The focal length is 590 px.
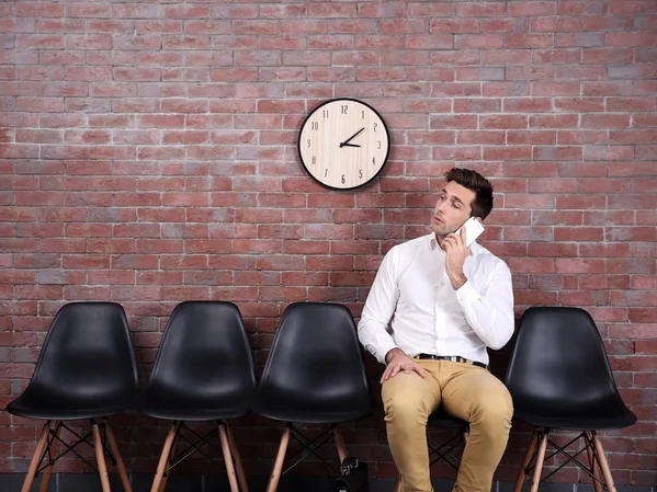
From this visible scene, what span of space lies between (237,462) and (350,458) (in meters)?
0.78

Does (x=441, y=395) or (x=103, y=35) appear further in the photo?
(x=103, y=35)

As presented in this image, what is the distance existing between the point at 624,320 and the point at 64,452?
2.91 metres

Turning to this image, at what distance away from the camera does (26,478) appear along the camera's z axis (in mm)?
2546

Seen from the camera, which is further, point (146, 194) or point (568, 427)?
point (146, 194)

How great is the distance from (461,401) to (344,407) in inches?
20.0

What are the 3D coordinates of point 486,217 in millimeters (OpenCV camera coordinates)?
(785, -142, 2940)

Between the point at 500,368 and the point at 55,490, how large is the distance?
2.36 metres

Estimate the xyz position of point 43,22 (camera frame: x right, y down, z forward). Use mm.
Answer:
(-1463, -1148, 3032)

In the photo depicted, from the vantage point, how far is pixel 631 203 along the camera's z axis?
294 centimetres

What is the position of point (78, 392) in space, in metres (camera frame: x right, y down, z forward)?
(-1.18, 0.69, 2.79)

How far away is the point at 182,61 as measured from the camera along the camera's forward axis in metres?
3.02

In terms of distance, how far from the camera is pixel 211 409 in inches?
100

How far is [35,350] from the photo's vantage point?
10.1 feet

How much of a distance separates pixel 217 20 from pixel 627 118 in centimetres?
211

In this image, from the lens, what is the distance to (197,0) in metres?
3.02

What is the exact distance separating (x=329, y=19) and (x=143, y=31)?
96 centimetres

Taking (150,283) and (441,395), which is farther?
(150,283)

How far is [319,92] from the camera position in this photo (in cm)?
301

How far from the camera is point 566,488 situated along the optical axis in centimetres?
295

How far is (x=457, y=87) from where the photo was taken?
297cm
